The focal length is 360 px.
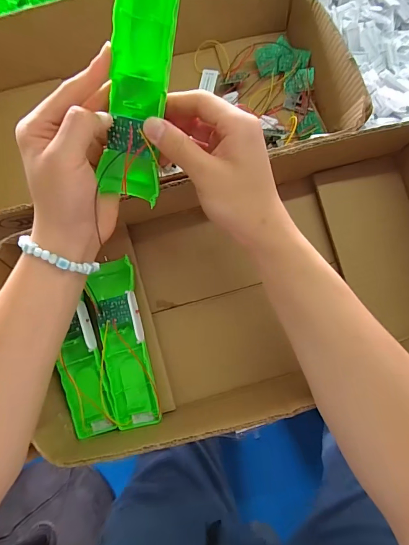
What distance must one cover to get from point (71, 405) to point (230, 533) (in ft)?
1.037

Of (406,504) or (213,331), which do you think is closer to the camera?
(406,504)

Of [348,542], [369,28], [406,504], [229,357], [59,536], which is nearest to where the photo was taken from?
[406,504]

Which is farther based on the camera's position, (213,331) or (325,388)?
(213,331)

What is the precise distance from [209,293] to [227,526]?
35.3cm

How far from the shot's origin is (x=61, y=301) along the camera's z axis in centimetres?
27.9

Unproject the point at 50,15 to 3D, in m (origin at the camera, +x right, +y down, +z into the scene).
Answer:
(-0.176, -0.294, 0.417)

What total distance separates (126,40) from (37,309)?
203mm

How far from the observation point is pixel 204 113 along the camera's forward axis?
256 millimetres

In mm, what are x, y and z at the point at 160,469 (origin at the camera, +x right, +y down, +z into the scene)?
(-70, 317, 580)

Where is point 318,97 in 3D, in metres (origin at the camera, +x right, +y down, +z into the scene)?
(0.138, -0.212, 0.433)

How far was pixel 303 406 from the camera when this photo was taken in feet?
0.976

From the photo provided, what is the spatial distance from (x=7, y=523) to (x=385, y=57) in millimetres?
1345

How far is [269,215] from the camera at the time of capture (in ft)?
0.862

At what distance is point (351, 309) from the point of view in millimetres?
252

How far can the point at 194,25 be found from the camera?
0.443 metres

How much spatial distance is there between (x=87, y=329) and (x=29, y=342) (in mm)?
80

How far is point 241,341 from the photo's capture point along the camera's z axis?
369 mm

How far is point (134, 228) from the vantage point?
390 mm

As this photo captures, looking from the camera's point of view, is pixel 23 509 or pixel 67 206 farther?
pixel 23 509

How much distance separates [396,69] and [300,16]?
0.771ft

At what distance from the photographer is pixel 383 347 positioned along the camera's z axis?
24.1 cm

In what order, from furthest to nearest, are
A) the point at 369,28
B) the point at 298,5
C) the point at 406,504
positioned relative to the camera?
the point at 369,28 → the point at 298,5 → the point at 406,504
